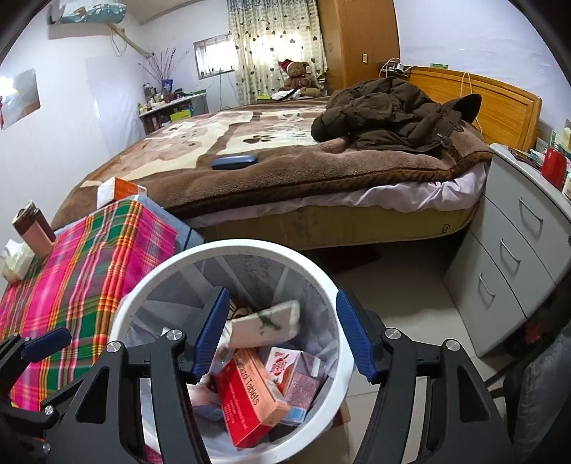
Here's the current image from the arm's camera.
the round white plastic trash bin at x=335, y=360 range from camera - 6.0 inches.
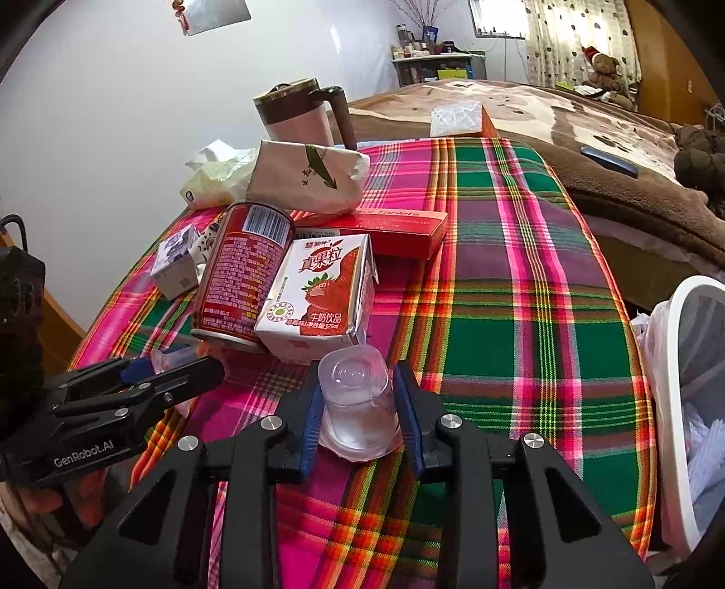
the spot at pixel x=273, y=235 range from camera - 6.2 inches.
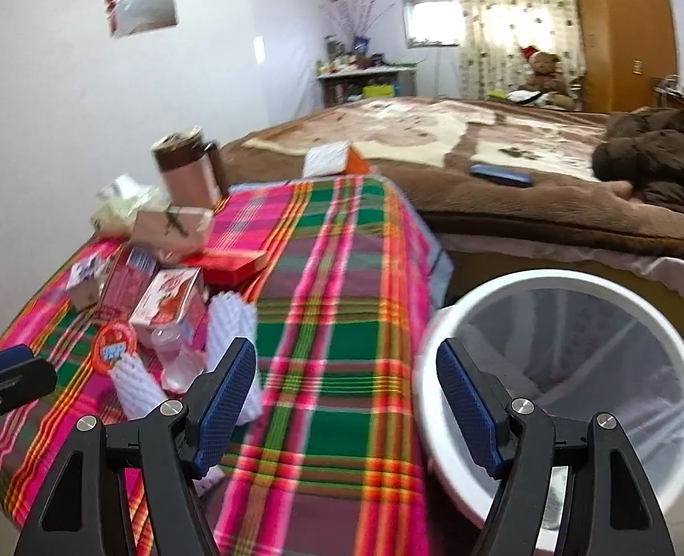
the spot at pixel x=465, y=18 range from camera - 66.0 inches.
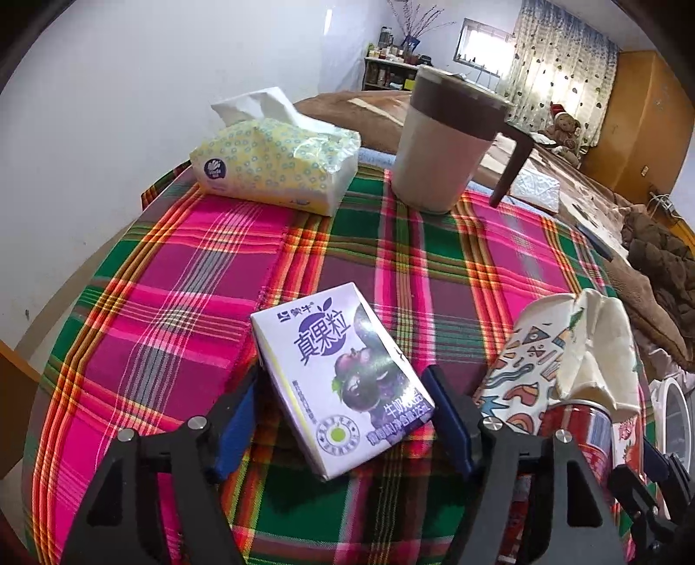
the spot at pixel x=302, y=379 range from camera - 3.6 inches.
